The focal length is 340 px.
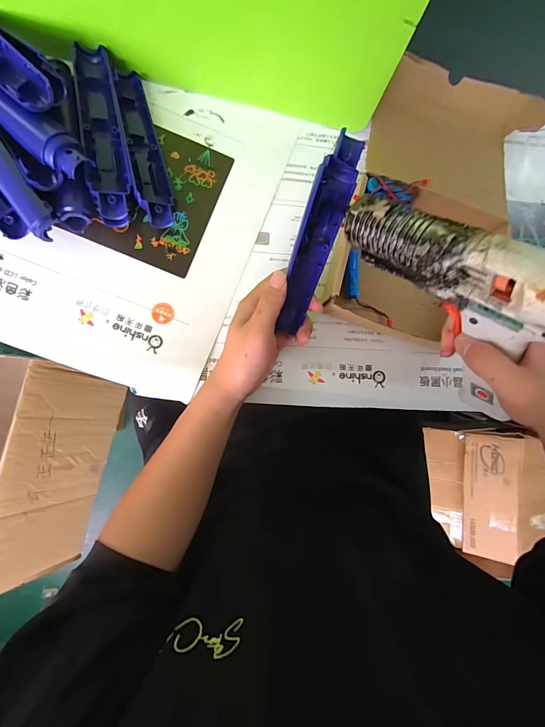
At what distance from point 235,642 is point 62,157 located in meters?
0.416

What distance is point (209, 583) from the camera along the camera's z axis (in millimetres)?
284

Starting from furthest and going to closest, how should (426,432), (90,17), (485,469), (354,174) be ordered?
1. (426,432)
2. (485,469)
3. (90,17)
4. (354,174)

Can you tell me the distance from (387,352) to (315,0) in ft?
1.149

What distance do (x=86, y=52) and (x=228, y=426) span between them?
396 millimetres

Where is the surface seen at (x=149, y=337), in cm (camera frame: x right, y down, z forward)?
(-12.7, -2.6, 35.3)

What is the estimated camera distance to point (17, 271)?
347mm

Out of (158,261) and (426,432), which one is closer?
(158,261)

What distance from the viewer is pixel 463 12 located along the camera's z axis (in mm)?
779

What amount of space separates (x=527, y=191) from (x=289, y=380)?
1.243 feet

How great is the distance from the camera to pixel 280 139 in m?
0.387

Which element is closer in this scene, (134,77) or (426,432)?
(134,77)

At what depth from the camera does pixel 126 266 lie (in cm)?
36.1

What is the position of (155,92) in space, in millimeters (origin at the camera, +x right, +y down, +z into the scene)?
(-128, -296, 374)

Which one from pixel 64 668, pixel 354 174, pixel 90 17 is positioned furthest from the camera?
pixel 90 17

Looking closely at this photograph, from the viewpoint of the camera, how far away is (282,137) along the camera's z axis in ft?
1.273

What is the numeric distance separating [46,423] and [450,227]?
1.788ft

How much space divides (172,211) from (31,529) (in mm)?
500

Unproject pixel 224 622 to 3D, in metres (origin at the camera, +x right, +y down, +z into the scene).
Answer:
(-0.035, 0.190, 0.252)

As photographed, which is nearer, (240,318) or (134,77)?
(240,318)

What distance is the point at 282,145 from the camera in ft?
1.269

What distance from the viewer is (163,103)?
0.374 metres

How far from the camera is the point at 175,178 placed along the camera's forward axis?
371 millimetres
